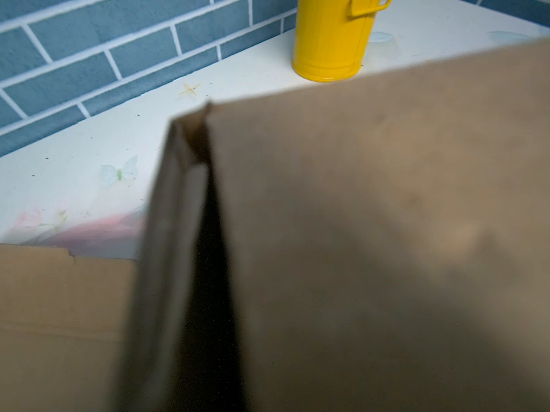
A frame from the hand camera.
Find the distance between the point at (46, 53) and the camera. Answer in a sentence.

In this image, the depth of the point at (46, 53) is roughly 0.251 m.

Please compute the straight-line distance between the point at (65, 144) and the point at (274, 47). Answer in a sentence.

The Euclidean distance from the point at (65, 144) to the point at (274, 47) measures 0.314 m.

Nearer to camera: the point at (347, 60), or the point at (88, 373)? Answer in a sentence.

Of the point at (347, 60) and the point at (88, 373), the one in front from the camera's view is the point at (88, 373).

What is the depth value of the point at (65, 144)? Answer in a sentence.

The picture puts the point at (65, 144) at a depth of 0.258 m.

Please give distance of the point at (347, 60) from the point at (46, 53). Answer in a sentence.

The segment joining the point at (347, 60) and the point at (46, 53) has a length of 0.352 m.

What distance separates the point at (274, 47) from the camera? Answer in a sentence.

From the lens, the point at (274, 47) is about 0.372 m away.

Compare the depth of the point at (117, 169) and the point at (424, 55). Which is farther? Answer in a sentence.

From the camera's viewpoint, the farther of the point at (117, 169) and the point at (424, 55) is the point at (424, 55).

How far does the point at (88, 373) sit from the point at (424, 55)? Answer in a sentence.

In the real scene, the point at (424, 55) and the point at (88, 373) are separated by 0.487 m, point to point.

